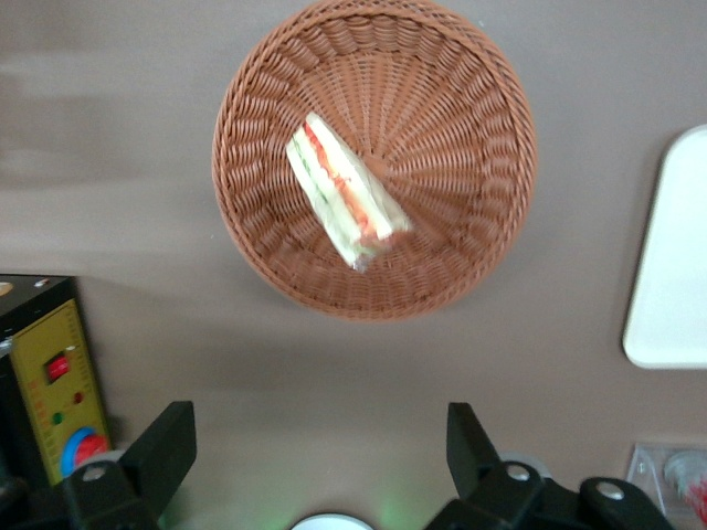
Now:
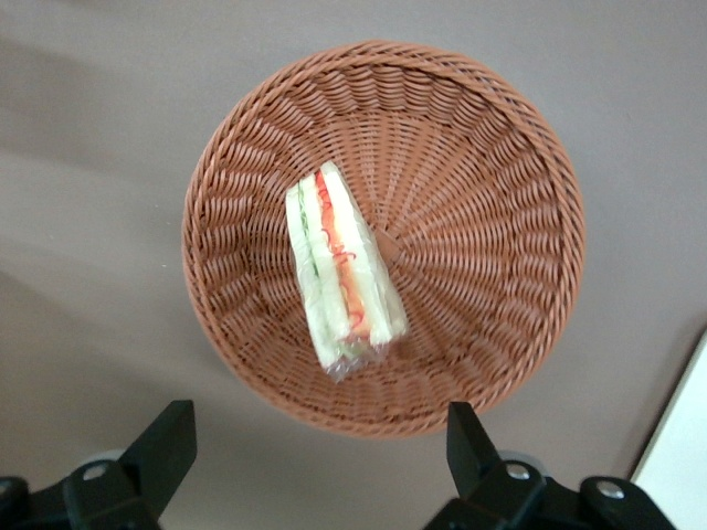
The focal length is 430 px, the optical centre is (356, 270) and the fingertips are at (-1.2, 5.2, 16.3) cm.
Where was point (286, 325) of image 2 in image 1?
[319, 254]
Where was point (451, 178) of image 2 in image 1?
[411, 94]
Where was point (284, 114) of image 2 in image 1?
[264, 85]
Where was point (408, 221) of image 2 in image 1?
[387, 141]
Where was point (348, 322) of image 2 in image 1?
[358, 227]
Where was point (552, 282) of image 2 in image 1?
[514, 153]
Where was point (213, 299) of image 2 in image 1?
[257, 248]
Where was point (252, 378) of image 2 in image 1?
[305, 299]
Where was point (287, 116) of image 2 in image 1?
[267, 86]
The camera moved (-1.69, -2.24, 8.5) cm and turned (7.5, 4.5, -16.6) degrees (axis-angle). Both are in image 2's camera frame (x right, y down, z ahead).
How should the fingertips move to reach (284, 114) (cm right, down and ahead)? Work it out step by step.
In image 1: (264, 85)
Lens distortion: small, but there's too little parallax to triangulate reliably
Depth by eye ≈ 31.1 cm
Right of the camera = (x - centre x) · depth / focal length = (284 - 356) · 31.1 / 430 = -5.2 cm
Down from the camera = (y - centre y) · depth / focal length = (114 - 270) · 31.1 / 430 = -11.3 cm
From the fingertips = (right, down, depth) - fingertips = (-5.2, -11.3, 31.1) - (-1.2, 5.2, 16.3) = (-4.0, -16.5, 14.8) cm
Between the fingers? no
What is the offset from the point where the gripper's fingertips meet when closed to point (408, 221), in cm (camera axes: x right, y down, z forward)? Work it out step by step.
In image 1: (387, 141)
Lens distortion: small
With the camera's turn undone = (387, 141) rotated by (-7.5, -4.5, 16.6) degrees = (380, 209)
Disparity in x = 380 - 408 = -28 px
Pixels from centre = 380 - 356 = 24 px
Depth = (focal length · move right - pixels from centre · move ahead) / disparity = (430 · (-1.69) - 24 · 8.5) / (-28) = (-726.7 - 204) / (-28) = -930.7 / (-28) = 33.2 cm
Right of the camera = (x - centre x) · depth / focal length = (408 - 356) · 33.2 / 430 = 4.0 cm
Down from the camera = (y - centre y) · depth / focal length = (221 - 270) · 33.2 / 430 = -3.8 cm
From the fingertips = (right, down, depth) - fingertips = (4.0, -3.8, 33.2) - (-1.2, 5.2, 16.3) = (5.2, -9.0, 16.9) cm
Between the fingers? no
